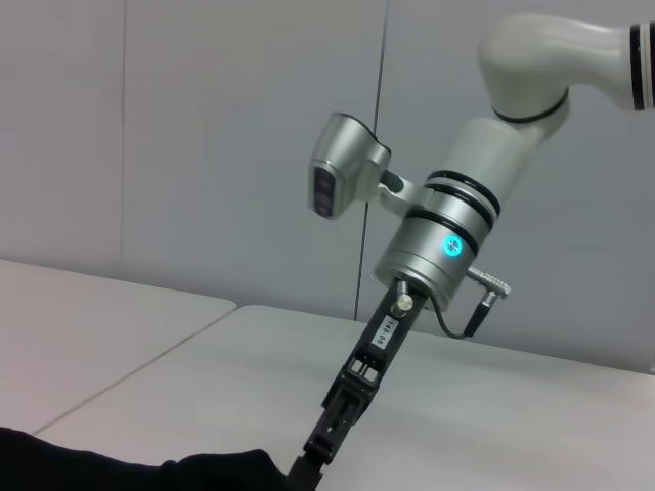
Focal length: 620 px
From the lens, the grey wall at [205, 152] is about 920 millimeters away.
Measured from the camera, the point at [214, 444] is 531 millimeters away.
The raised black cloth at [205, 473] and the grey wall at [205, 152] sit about 553 millimeters from each other.
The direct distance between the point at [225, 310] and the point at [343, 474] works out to 417 millimeters.
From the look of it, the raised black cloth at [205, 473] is 470 millimeters from the camera.
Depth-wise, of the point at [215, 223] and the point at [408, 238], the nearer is the point at [408, 238].
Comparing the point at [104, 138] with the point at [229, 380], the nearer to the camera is the point at [229, 380].
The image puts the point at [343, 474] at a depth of 504 millimeters.
